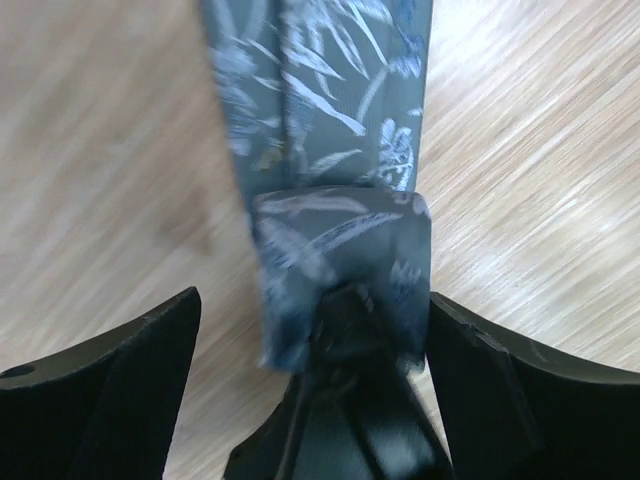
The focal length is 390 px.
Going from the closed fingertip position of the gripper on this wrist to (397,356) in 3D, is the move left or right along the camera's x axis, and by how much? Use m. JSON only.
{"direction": "right", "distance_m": 0.028}

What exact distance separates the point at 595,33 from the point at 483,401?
0.148 metres

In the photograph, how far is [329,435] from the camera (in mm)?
117

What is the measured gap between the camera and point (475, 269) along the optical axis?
196mm

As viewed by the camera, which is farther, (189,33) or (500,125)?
(500,125)

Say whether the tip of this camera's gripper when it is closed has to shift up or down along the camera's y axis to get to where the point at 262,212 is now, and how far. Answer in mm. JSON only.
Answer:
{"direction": "up", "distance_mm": 28}

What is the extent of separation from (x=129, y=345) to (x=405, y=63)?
123 mm

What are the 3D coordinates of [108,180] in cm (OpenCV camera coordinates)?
(-8.1, -2.4, 14.9)

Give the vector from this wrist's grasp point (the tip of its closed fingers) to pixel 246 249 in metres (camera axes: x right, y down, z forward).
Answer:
(-0.029, -0.015, 0.024)

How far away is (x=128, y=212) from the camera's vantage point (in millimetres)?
157

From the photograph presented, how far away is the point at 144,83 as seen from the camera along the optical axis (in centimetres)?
13.4

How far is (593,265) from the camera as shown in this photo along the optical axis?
207mm

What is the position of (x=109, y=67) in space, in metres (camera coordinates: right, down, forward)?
(-0.071, -0.059, 0.131)

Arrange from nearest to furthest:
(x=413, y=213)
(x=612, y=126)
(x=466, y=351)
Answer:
(x=466, y=351), (x=413, y=213), (x=612, y=126)

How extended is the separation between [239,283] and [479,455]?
0.123 meters

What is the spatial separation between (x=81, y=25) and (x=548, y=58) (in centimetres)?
16.6

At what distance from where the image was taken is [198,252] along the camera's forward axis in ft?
0.558

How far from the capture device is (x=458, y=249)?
0.620 ft

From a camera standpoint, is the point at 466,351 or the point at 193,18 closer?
the point at 466,351

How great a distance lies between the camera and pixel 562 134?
0.548ft

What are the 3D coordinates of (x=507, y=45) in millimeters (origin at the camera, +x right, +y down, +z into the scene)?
(70, -74, 146)

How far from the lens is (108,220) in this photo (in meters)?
0.157

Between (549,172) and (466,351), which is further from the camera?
(549,172)

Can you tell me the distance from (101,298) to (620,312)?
0.920 feet

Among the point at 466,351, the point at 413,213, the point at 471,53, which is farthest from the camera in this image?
the point at 471,53

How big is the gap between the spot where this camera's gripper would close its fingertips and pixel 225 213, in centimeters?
4.9

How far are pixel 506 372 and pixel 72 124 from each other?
15.4 centimetres
